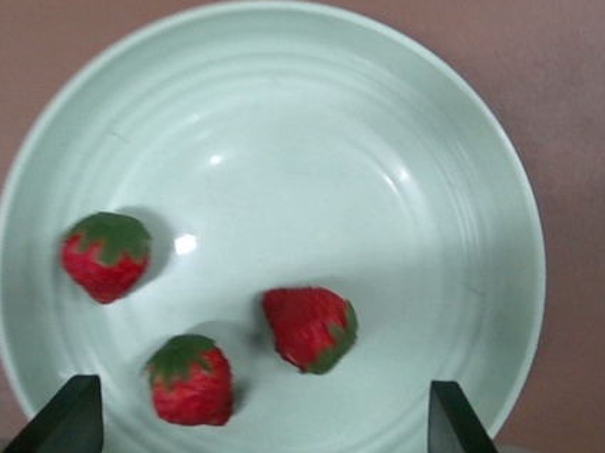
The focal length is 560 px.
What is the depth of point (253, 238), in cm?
22.2
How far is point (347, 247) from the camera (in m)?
0.221
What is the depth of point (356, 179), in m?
0.221
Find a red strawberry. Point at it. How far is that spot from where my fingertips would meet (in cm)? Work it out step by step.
Where the fingertips would meet: pixel (266, 411), depth ~ 16.4 cm
Red strawberry: pixel (311, 320), depth ~ 19.6 cm
Ahead = object depth - fingertip depth = 19.6 - 16.4 = 3.2 cm
Right of the fingertips ~ 1.4 cm
Down from the fingertips ~ -2.0 cm
Total distance = sqrt(ahead**2 + right**2 + down**2) = sqrt(3.2**2 + 1.4**2 + (-2.0)**2) = 4.0 cm
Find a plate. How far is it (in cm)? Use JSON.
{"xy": [288, 144], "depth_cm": 22.1}
